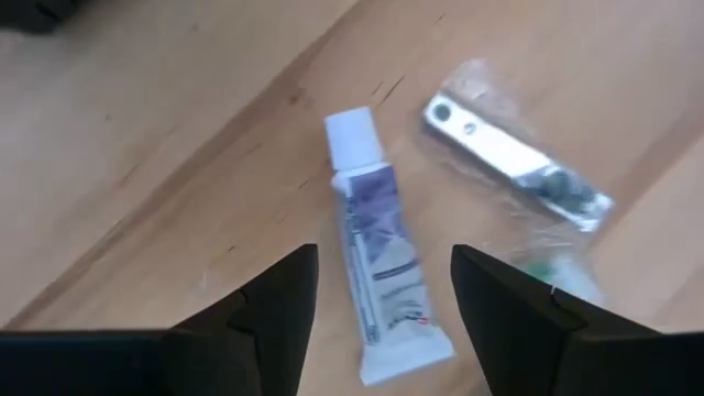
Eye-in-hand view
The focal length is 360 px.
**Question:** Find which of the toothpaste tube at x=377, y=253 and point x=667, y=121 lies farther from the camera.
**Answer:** point x=667, y=121

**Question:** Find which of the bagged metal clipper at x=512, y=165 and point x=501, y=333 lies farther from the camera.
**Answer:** the bagged metal clipper at x=512, y=165

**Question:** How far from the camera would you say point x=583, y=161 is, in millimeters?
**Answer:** 148 millimeters

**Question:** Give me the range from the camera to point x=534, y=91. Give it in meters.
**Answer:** 0.141 meters

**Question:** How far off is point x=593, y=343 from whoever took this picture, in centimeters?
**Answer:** 5.2 centimeters

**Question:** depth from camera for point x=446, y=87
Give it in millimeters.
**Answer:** 135 millimeters

